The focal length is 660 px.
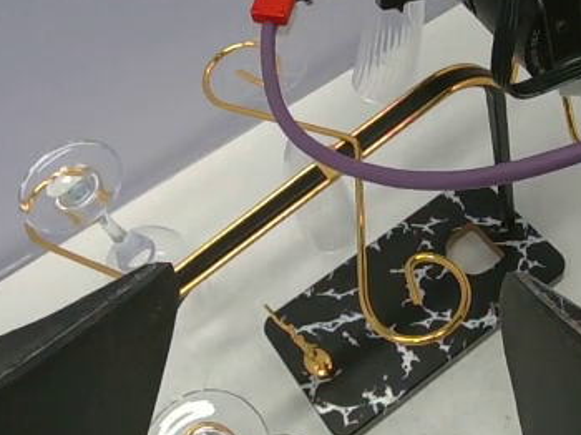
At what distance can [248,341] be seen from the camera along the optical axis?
0.636 m

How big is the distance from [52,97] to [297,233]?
0.270 meters

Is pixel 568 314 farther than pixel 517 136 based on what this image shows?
No

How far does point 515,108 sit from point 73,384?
66.7 centimetres

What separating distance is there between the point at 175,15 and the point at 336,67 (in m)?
0.222

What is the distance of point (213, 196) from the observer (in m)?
0.736

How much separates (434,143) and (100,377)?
0.623 meters

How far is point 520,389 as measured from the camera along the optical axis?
0.126 m

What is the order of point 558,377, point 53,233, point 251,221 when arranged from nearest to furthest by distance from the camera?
1. point 558,377
2. point 251,221
3. point 53,233

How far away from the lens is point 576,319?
10.5 centimetres

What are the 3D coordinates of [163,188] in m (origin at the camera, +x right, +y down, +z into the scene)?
(-0.143, -0.033, 0.761)

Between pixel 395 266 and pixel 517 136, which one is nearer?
pixel 395 266

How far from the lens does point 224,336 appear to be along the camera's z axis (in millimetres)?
645

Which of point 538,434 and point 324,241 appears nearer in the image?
point 538,434

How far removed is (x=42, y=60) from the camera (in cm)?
60.6

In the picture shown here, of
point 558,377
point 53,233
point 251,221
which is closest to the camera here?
point 558,377

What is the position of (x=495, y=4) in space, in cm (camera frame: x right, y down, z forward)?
(8.3, -8.6, 25.5)

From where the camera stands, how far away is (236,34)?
690 mm

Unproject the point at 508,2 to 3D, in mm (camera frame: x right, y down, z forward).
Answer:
(83, -82, 240)

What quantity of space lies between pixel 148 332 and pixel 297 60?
66.1cm

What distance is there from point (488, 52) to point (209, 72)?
0.420m

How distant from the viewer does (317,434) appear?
1.877 feet

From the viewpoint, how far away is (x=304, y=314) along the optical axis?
614mm
